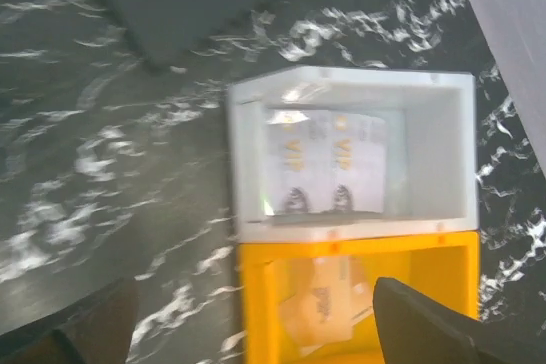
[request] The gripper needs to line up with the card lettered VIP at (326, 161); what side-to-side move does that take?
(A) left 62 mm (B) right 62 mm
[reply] (B)
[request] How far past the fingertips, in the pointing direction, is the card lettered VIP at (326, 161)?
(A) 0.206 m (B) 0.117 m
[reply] (A)
